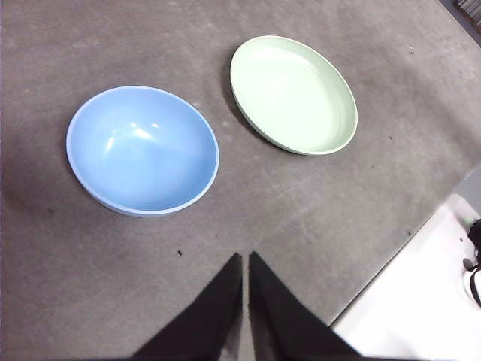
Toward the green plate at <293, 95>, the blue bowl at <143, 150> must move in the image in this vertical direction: up.
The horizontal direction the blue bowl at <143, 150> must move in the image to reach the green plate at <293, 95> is right.
